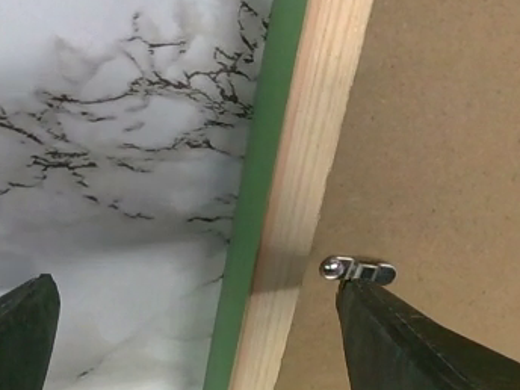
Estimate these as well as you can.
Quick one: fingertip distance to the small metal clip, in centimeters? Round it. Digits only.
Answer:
5
